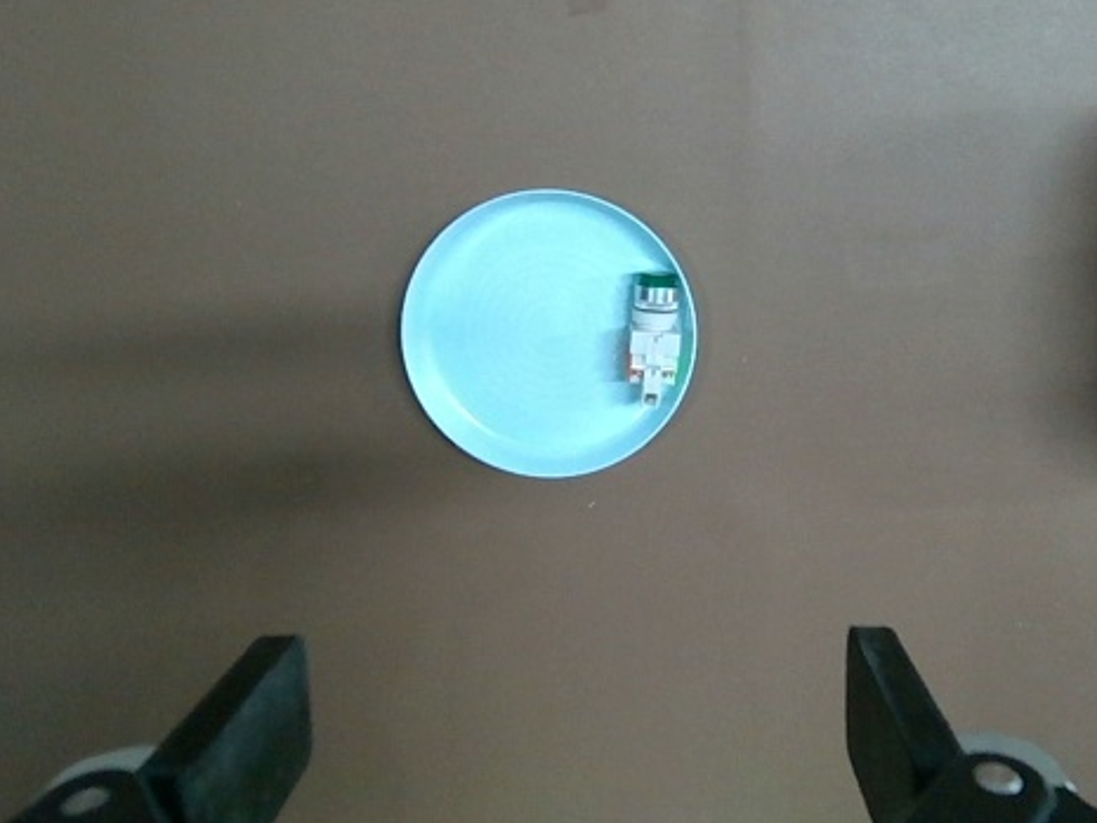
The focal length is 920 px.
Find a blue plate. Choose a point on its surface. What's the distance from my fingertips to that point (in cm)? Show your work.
Where the fingertips would meet: at (582, 652), depth ≈ 16.4 cm
Blue plate: at (520, 295), depth ≈ 58.1 cm
Ahead = object depth - fingertip depth = 58.1 - 16.4 = 41.7 cm
Right of the fingertips ≈ -6.6 cm
Down from the fingertips ≈ -6.9 cm
Distance = √(ahead² + right² + down²) = √(41.7² + (-6.6)² + (-6.9)²) = 42.8 cm
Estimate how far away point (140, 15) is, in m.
0.548
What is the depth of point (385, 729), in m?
0.638
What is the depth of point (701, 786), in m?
0.650
